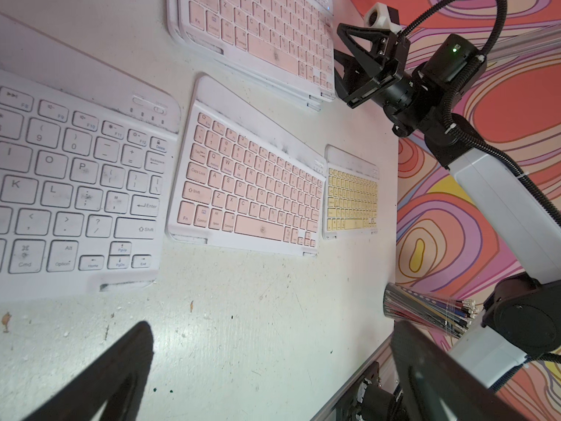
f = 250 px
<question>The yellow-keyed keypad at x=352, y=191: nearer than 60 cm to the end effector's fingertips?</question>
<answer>yes</answer>
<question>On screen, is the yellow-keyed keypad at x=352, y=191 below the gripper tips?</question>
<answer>no</answer>
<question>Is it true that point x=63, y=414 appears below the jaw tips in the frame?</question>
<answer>yes</answer>
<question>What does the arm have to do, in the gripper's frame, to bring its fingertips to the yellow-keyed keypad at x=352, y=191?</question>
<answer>right 16.2 cm, down 12.5 cm, forward 37.7 cm</answer>
